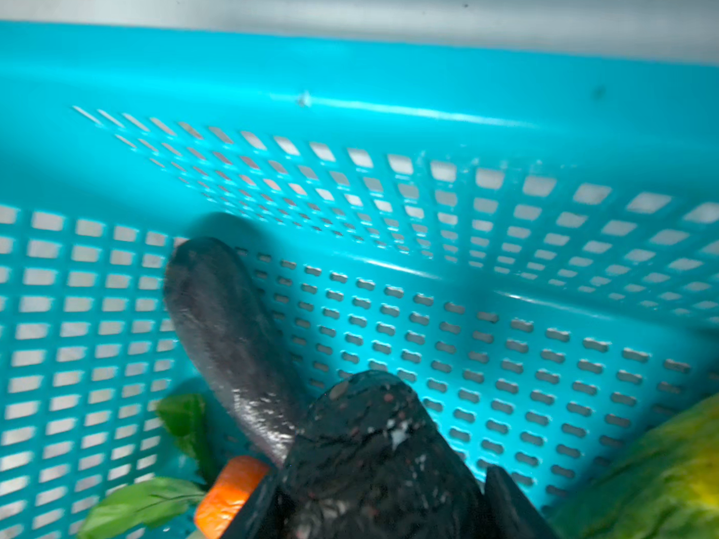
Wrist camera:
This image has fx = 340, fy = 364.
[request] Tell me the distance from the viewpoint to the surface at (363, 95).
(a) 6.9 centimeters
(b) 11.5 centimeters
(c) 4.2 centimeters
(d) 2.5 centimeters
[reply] a
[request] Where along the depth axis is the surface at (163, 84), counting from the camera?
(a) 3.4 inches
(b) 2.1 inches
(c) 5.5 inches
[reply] a
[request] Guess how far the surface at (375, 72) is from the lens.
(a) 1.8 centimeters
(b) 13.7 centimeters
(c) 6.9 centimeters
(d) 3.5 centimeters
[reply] c
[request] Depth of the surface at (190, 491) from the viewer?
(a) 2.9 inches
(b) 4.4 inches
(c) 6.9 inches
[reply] c
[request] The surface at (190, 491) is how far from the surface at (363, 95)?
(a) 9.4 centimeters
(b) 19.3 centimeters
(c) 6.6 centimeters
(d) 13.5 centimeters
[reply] b
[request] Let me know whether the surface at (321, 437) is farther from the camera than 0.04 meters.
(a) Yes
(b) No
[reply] a
